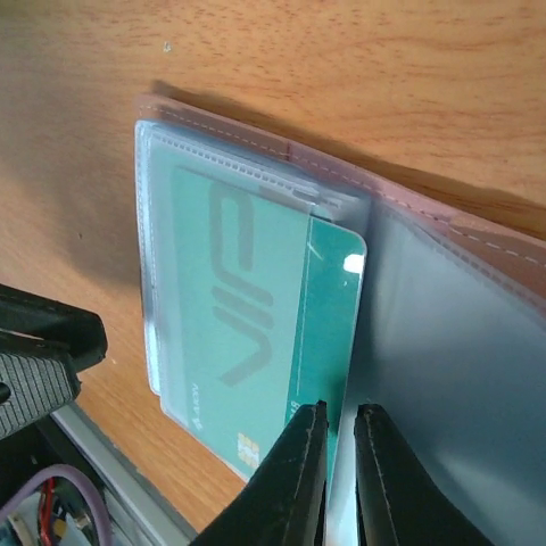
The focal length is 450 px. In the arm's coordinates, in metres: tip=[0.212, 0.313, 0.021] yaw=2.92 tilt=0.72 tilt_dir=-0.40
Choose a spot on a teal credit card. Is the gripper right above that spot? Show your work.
Teal credit card: pixel (262, 281)
Going straight down, the gripper lands at: (340, 428)
Gap right in the picture ≈ -0.019 m
Gap up in the picture ≈ 0.030 m
Picture right, in the arm's axes = (cos(yaw), sin(yaw)) = (cos(2.92), sin(2.92)) = (-0.976, 0.220)
Picture up, in the arm's axes = (-sin(yaw), cos(yaw)) = (-0.220, -0.976)
Move = gap right × picture right + gap up × picture up = -0.019 × (-0.976, 0.220) + 0.030 × (-0.220, -0.976) = (0.012, -0.033) m
Goal = tip + move = (0.212, 0.313) + (0.012, -0.033) = (0.224, 0.280) m
Distance to move = √(0.012² + (-0.033)²) = 0.035 m
Lined up (within 0.02 m)? 0.035 ≥ 0.02, so no
